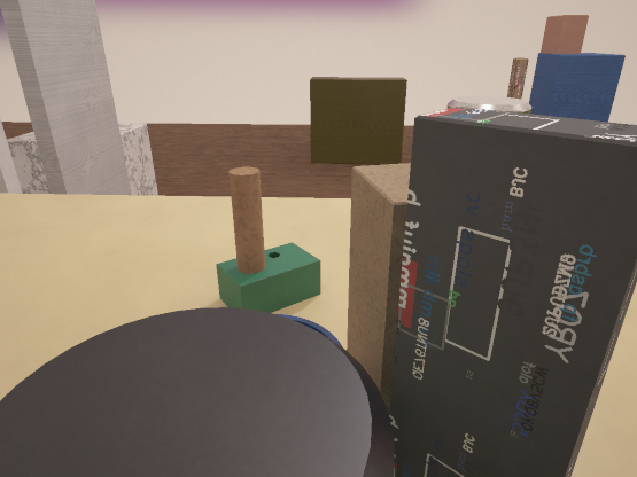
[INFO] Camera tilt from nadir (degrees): 66 deg
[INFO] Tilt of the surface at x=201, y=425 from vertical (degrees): 90 deg
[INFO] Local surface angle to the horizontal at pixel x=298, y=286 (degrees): 90 deg
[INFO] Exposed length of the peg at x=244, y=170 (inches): 3 in
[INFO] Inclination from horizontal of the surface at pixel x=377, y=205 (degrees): 90 deg
